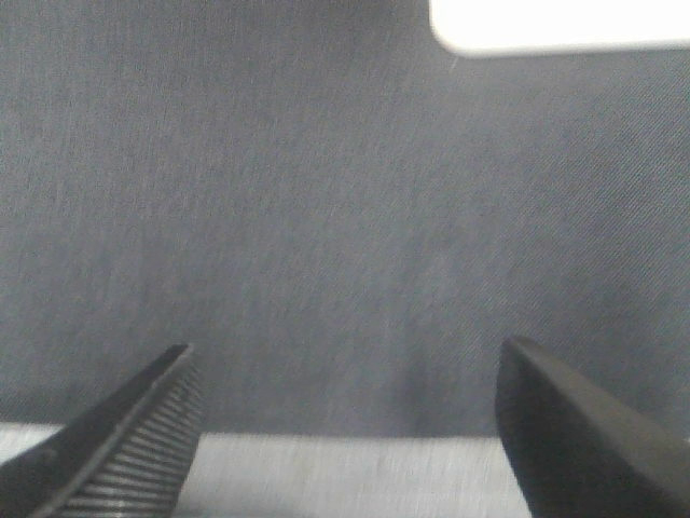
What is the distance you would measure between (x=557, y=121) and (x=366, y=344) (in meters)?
0.199

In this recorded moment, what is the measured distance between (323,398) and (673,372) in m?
0.199

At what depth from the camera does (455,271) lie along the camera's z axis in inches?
13.24

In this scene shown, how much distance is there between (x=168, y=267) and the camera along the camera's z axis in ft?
1.142

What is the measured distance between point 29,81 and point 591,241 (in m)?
0.409

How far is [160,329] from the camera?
1.097ft

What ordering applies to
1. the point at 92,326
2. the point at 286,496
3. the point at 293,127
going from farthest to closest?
the point at 293,127 > the point at 92,326 > the point at 286,496

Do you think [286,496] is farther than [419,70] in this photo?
No

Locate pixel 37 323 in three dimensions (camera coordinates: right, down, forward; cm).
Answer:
(-19.2, 5.1, 33.9)

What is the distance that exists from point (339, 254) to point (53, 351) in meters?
0.184

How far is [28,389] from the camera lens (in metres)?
0.325

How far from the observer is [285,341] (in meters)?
0.328

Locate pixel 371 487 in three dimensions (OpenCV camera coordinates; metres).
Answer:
(0.014, 0.134, 0.295)

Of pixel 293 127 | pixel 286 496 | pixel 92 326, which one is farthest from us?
pixel 293 127

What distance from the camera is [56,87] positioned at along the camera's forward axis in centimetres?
39.9

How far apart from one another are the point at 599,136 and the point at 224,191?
0.831 ft

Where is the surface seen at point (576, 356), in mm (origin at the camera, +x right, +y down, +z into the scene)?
(134, 67, 315)

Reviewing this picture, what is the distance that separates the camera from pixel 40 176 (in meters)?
0.376

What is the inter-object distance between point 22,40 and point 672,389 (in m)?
0.503

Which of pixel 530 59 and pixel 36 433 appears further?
pixel 530 59

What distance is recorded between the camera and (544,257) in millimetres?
336

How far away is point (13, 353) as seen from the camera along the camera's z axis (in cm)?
33.3

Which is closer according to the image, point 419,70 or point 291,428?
point 291,428
